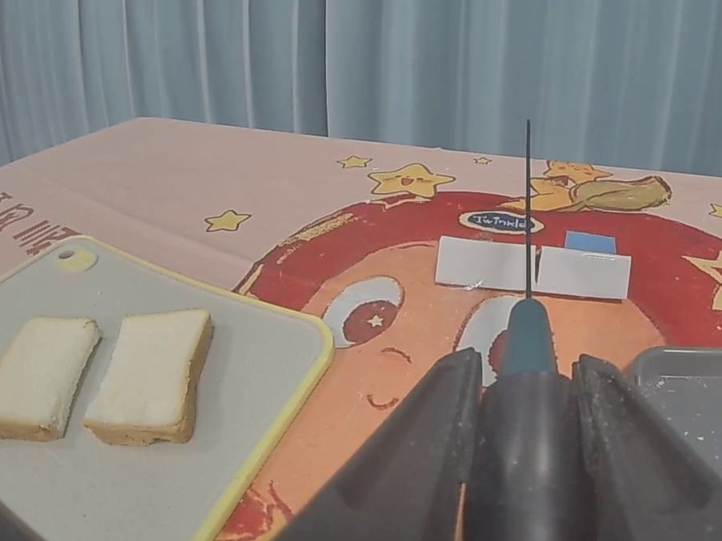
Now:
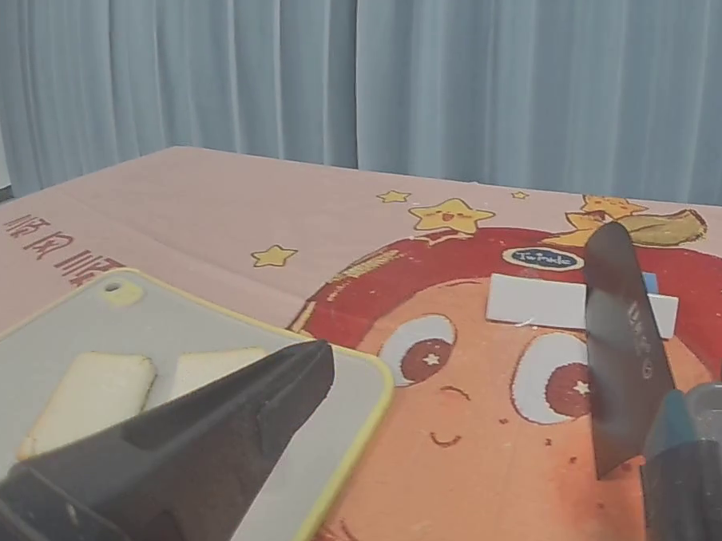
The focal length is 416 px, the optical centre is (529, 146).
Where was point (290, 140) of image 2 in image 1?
[259, 111]
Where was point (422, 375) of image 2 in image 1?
[365, 337]
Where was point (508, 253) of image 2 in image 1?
[464, 216]
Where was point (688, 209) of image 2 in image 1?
[653, 175]
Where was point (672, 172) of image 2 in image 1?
[644, 142]
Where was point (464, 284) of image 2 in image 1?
[416, 247]
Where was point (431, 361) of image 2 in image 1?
[375, 322]
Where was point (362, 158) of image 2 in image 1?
[332, 128]
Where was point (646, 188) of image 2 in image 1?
[617, 157]
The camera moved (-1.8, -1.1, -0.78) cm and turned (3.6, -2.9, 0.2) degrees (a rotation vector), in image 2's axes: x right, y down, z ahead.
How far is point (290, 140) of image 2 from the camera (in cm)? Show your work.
In image 1: (259, 111)
Lens distortion: too large to triangulate
Estimated depth ≈ 108.9 cm
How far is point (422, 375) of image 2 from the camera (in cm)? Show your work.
In image 1: (365, 337)
Lens distortion: too large to triangulate
Estimated depth ≈ 20.1 cm
